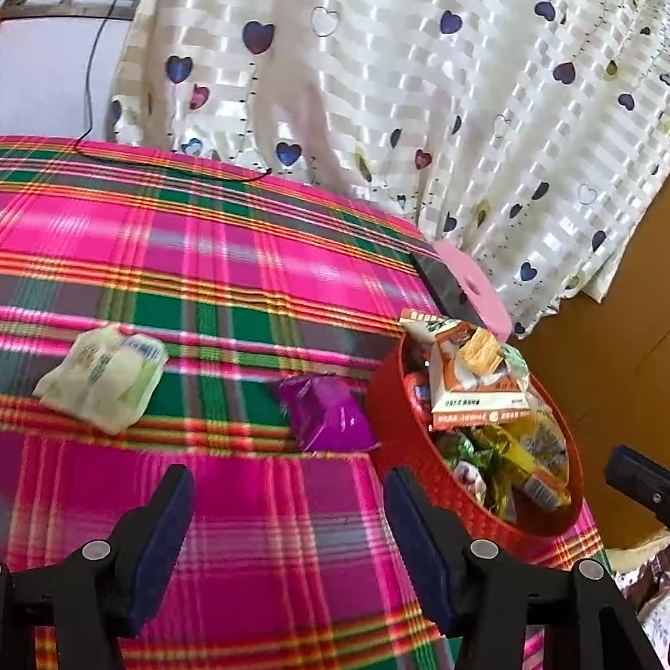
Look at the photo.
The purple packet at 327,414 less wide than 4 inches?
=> yes
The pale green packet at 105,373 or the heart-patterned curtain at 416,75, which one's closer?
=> pale green packet
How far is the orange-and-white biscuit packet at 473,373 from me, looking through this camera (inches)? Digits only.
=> 9.4
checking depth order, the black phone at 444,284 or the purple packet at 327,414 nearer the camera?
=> purple packet
